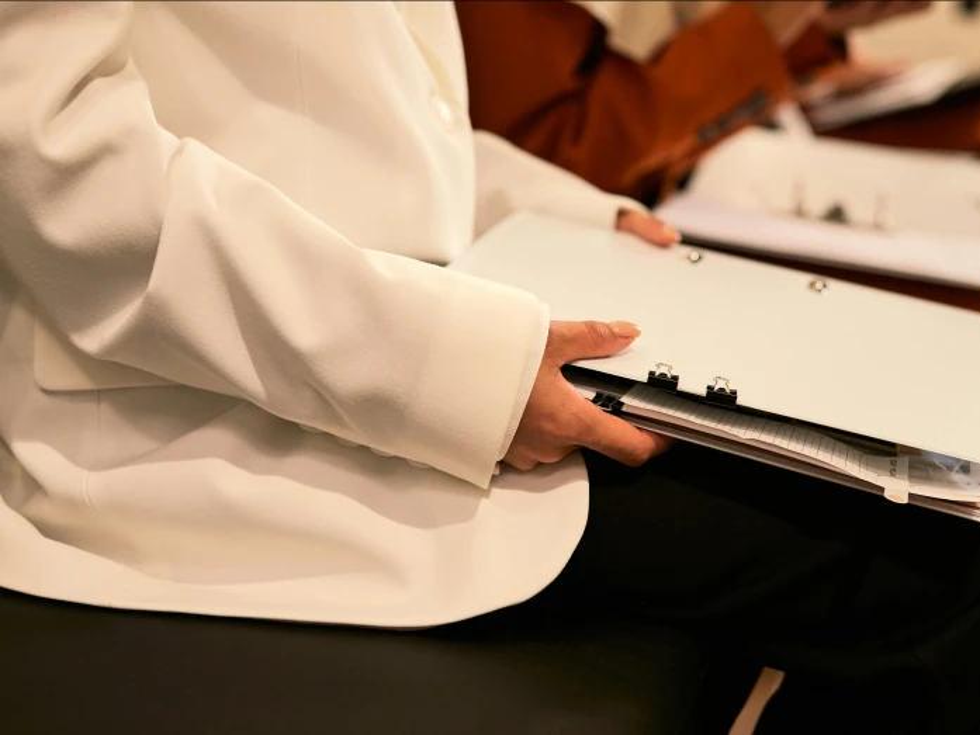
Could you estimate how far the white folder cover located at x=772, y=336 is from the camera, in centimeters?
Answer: About 64.3 cm
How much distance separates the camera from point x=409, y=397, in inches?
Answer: About 23.0 in
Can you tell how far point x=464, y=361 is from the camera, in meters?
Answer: About 0.585 m
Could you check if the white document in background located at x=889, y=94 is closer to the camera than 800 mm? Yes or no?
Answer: No
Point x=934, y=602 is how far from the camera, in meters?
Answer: About 0.593 m
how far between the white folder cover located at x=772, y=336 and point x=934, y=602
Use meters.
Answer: About 0.150 m
